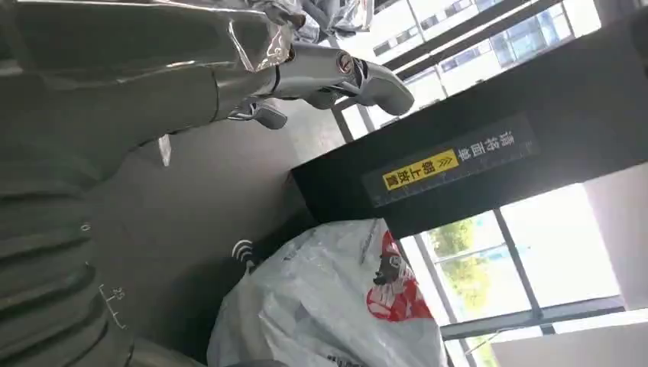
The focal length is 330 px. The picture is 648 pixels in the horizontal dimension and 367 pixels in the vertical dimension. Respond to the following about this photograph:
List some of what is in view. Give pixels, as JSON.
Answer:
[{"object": "parcel", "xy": [336, 305]}, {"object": "yellow label", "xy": [450, 164]}]

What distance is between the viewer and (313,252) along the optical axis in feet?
1.028
